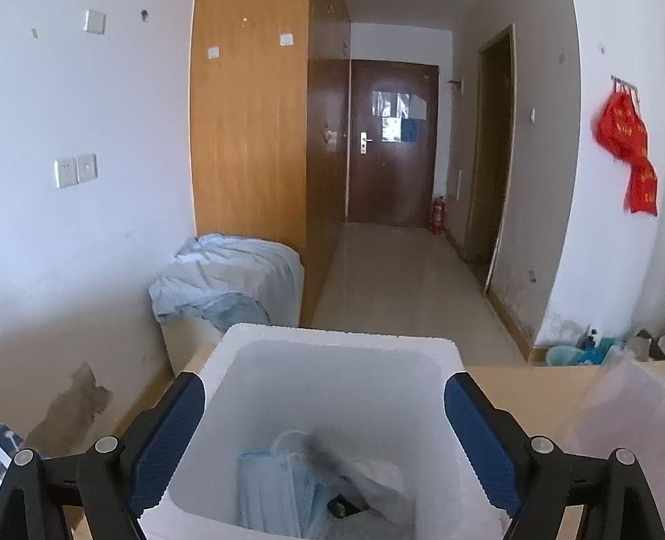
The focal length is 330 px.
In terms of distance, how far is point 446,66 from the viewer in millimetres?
3074

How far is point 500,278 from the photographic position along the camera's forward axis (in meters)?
2.00

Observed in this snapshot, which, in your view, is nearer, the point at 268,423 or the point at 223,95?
the point at 268,423

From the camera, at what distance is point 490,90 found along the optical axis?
2.18m

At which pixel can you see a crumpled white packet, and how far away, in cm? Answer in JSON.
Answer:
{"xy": [386, 480], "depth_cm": 23.5}

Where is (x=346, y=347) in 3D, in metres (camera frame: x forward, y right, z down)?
(0.225, 0.010, 0.054)

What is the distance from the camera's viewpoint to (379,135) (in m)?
3.49

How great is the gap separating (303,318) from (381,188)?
2496mm

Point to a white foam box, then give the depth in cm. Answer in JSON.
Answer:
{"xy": [338, 335], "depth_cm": 23.5}

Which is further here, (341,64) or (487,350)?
(341,64)

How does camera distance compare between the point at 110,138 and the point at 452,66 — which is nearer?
the point at 110,138

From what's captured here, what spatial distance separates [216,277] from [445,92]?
330.7 centimetres

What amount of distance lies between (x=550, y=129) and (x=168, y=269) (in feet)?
6.37

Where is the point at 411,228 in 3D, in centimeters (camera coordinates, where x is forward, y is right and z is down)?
(376.7, 91.5, -48.3)

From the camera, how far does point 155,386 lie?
122.5cm

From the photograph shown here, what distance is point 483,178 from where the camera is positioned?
8.192 ft

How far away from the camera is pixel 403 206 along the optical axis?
3750 millimetres

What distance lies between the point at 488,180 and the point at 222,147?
2.11 meters

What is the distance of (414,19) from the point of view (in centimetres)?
272.2
